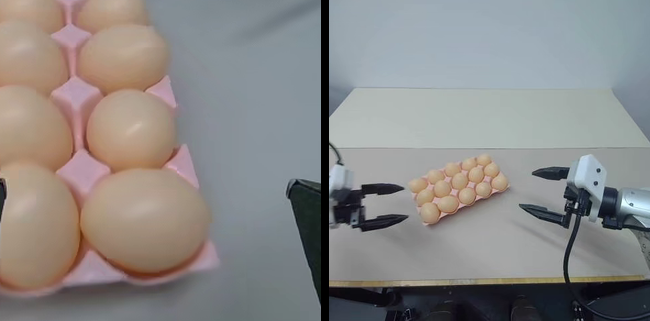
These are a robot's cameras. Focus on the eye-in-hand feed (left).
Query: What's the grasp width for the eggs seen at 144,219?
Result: 4.8cm
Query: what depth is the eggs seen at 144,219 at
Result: 15.0cm
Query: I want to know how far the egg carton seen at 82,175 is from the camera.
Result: 17.4cm
